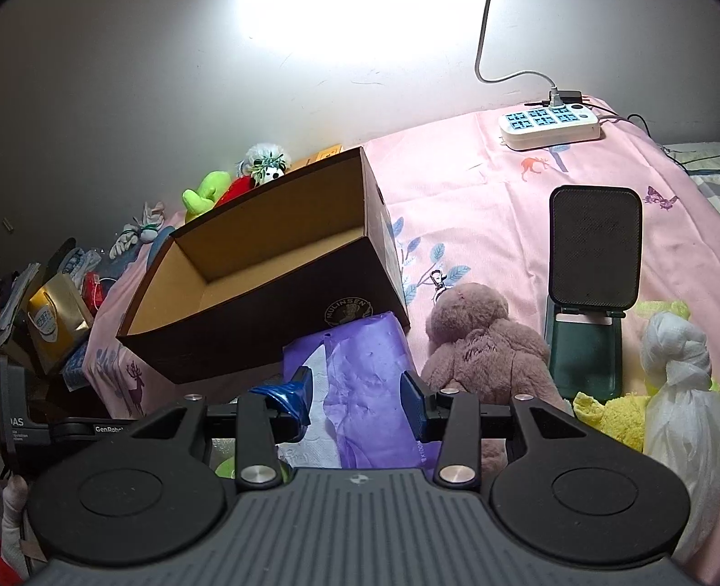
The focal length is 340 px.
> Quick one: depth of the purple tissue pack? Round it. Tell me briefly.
Around 9 in.
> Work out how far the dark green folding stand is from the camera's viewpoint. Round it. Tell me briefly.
Looks like 8 in.
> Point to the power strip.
[550, 123]
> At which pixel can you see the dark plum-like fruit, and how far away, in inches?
I can't spot any dark plum-like fruit.
